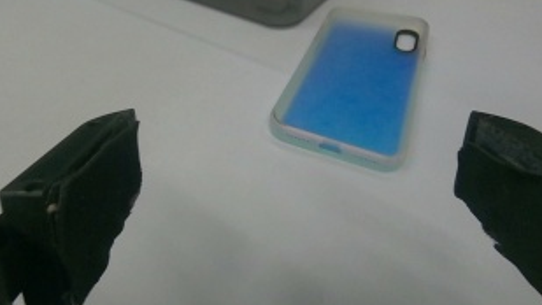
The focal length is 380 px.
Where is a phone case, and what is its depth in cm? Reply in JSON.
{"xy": [342, 106], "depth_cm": 22.7}
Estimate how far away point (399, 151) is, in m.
0.201
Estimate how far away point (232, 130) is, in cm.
21.5
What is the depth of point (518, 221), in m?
0.072
